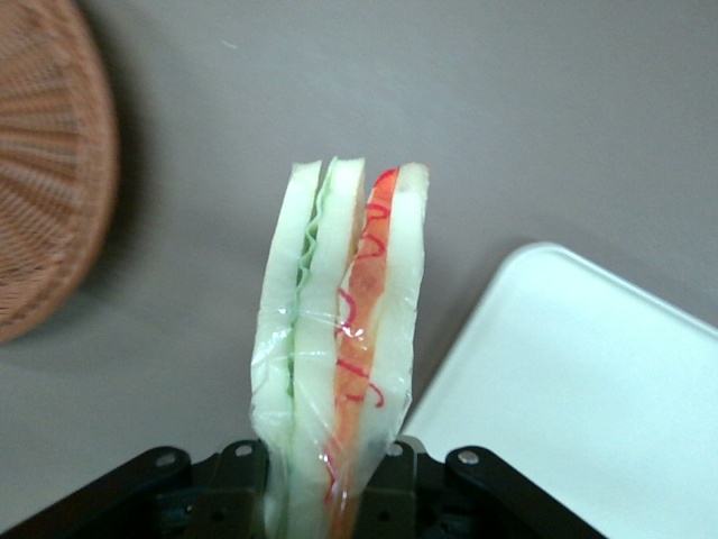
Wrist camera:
**Question:** What's the straight distance from the sandwich at <338, 359> over to the spot at pixel <74, 128> (cm)? Round it.
**Answer:** about 28 centimeters

**Question:** What's the straight distance from the spot at pixel <19, 115> over to the spot at pixel <467, 112> (cm)? Round it.
**Answer:** about 31 centimeters

**Question:** What's the straight distance from the spot at pixel <588, 364> over to the spot at pixel <581, 491> (cm)? Round it.
**Answer:** about 11 centimeters

